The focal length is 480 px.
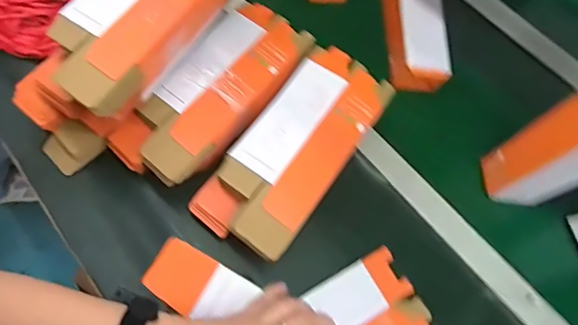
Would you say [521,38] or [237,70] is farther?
[521,38]

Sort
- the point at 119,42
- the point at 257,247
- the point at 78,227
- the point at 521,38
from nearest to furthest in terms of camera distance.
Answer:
the point at 119,42, the point at 257,247, the point at 78,227, the point at 521,38

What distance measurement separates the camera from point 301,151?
597 millimetres

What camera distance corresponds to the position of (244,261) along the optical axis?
0.636 m

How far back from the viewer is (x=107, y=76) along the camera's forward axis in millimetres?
474

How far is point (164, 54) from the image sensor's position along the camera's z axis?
1.813 feet

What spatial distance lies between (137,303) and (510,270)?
0.492m

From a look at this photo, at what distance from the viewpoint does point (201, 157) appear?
0.580m

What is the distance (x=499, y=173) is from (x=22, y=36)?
2.330 feet

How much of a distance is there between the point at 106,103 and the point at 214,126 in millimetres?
142

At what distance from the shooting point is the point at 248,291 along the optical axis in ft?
1.598

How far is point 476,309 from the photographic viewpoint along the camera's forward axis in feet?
2.229

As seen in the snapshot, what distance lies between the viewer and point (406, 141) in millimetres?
1010

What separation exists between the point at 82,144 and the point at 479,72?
71.3cm

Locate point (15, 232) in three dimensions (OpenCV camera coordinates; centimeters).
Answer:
(-70.9, 18.6, 115.0)

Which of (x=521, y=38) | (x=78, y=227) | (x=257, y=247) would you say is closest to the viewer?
(x=257, y=247)

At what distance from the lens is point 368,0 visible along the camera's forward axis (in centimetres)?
95.0

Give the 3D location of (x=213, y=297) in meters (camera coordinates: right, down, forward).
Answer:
(-0.078, 0.134, 0.479)

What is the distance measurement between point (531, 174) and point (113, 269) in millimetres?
547

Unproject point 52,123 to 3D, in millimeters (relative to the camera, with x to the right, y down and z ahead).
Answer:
(-301, -48, 562)

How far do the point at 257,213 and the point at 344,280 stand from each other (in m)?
0.162

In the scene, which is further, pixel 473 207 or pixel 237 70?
pixel 473 207
